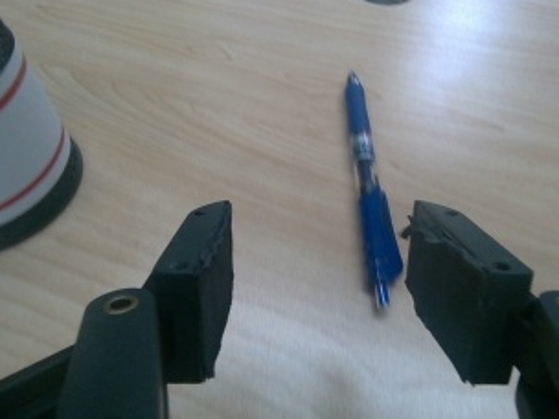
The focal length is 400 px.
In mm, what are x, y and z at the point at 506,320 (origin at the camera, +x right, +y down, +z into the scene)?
(40, 20, 70)

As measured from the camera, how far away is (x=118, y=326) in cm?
6.3

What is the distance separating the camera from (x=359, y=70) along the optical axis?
255 mm

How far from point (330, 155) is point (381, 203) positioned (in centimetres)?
4.2

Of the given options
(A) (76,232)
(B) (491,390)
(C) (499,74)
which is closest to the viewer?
(B) (491,390)

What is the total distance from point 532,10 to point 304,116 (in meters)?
0.223

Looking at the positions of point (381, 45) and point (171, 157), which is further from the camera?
point (381, 45)

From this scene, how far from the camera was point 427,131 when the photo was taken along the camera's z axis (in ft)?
0.735

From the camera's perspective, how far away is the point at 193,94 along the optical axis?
0.779ft

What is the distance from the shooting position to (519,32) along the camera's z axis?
0.937ft

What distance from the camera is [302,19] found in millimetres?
289

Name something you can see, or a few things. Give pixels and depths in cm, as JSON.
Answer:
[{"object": "blue pen", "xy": [368, 190], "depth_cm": 19.0}]

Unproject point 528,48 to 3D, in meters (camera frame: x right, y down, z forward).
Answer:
(0.174, -0.113, 0.274)

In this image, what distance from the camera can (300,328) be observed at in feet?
0.521

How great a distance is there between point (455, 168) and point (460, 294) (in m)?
0.150

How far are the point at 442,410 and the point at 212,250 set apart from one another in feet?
0.377

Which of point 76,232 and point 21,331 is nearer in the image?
point 21,331

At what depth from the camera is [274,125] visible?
224mm
